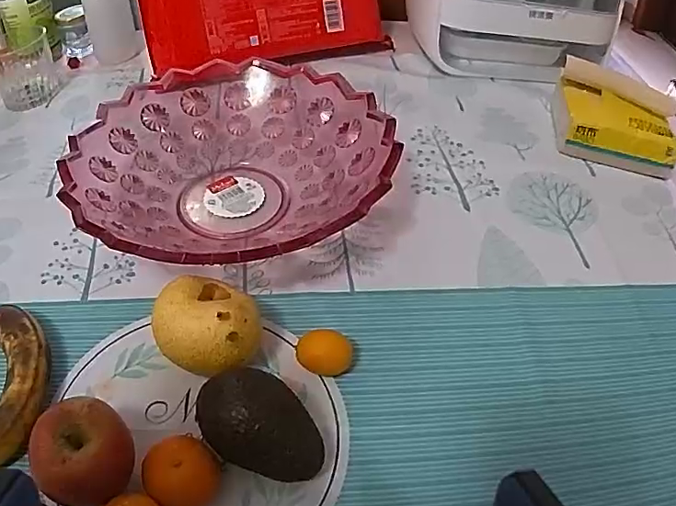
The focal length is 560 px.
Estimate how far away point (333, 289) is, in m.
0.422
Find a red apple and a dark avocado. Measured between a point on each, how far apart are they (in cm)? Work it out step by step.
Red apple: at (83, 453), depth ≈ 29.0 cm
Dark avocado: at (257, 424), depth ≈ 31.4 cm
Difference in the image plane ≈ 9.6 cm
Depth difference = 31.4 - 29.0 = 2.4 cm
Distance = √(difference in the image plane² + depth difference²) = √(9.6² + 2.4²) = 9.9 cm
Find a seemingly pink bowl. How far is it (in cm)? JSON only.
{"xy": [221, 163], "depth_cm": 51.8}
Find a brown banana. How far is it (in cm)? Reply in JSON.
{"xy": [12, 329], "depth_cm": 38.0}
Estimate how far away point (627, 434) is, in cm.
32.9
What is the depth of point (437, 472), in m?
0.329
